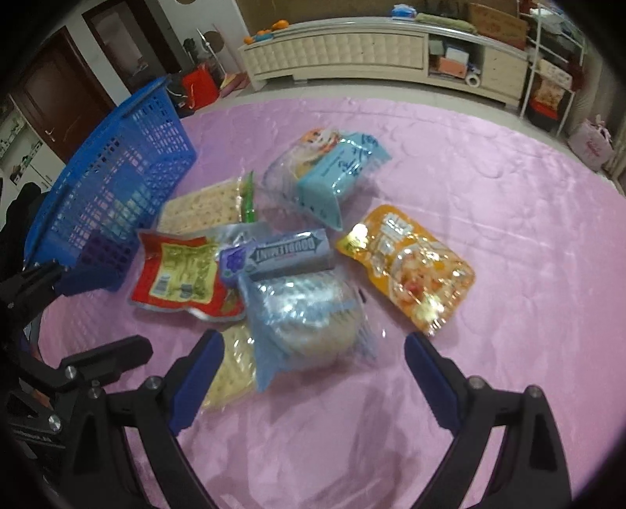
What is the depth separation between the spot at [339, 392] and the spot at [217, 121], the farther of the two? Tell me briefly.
0.186 metres, approximately.
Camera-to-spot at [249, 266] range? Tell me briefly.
It's 0.156 metres away.
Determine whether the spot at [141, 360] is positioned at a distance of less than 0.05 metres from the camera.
No
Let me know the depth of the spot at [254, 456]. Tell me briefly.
0.117 metres.
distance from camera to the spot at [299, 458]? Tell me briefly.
Somewhere near 0.113 metres.
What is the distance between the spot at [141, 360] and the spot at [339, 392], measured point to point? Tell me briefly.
0.113 metres
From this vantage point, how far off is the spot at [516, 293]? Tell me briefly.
About 0.124 metres.
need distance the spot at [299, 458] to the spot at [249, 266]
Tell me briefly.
About 0.131 metres apart.
